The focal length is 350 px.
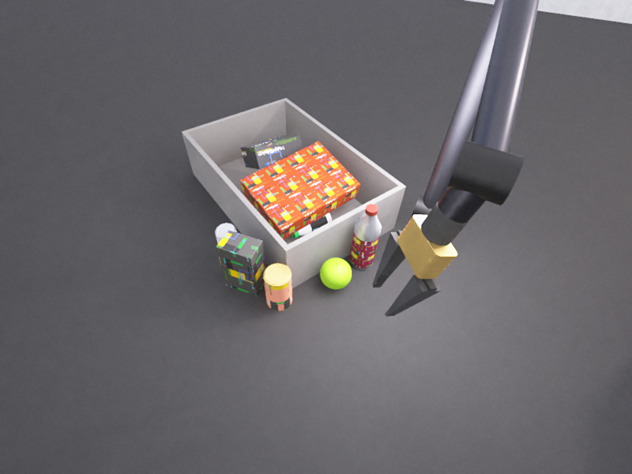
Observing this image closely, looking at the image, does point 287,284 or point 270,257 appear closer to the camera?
point 287,284

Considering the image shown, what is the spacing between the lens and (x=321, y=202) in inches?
39.50

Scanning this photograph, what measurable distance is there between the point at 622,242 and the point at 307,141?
106.6 centimetres

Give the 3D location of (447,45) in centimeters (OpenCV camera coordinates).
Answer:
(79.1, -115.1, 212.3)

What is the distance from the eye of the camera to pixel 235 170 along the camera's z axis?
127.1cm

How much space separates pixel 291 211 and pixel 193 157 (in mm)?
417

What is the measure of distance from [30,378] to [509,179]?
3.290 ft

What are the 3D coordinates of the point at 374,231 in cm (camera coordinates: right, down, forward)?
(14.7, -1.3, 88.2)

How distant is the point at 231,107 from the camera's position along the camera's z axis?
1562 millimetres

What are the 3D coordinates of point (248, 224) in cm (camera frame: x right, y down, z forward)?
(-18.6, -3.4, 97.3)

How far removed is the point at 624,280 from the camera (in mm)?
1004

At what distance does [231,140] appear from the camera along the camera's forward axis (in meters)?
1.244

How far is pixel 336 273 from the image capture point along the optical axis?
2.954ft

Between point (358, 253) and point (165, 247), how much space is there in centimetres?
55.8

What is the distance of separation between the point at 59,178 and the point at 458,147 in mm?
1277

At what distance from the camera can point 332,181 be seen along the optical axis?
3.431ft

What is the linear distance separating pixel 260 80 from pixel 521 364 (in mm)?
1594

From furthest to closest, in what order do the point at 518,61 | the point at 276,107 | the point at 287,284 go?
the point at 276,107 → the point at 287,284 → the point at 518,61

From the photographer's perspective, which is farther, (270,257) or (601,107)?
(601,107)

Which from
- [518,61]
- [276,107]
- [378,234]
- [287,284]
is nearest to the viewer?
[518,61]

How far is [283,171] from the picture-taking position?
1048mm

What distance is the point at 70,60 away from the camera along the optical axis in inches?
71.78
